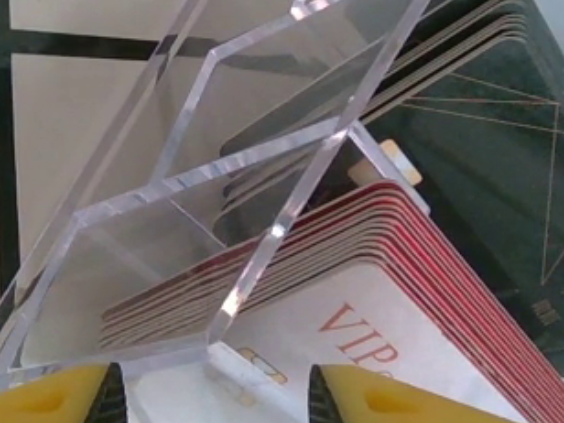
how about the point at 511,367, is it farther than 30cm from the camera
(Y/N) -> N
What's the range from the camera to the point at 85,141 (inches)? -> 4.9in
